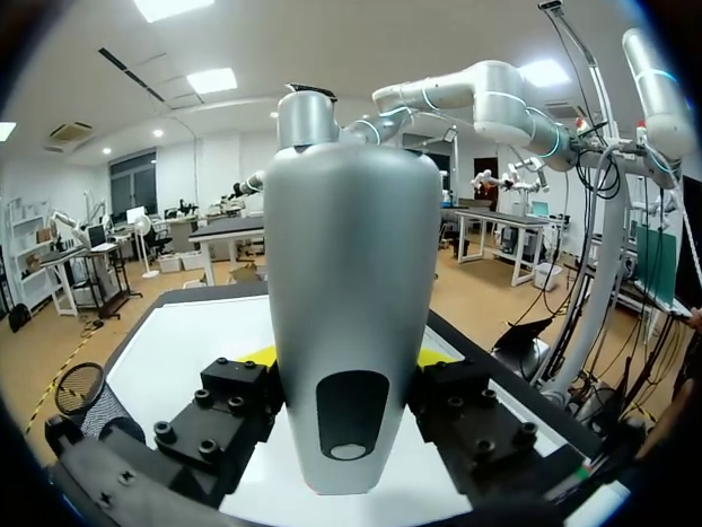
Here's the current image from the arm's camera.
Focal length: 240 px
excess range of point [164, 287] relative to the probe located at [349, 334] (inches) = 93.4
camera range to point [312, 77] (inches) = 97.6
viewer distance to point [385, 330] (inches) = 2.7
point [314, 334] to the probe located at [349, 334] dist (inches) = 0.4
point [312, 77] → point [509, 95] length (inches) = 125.6
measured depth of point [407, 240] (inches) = 2.5
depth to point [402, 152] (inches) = 2.3
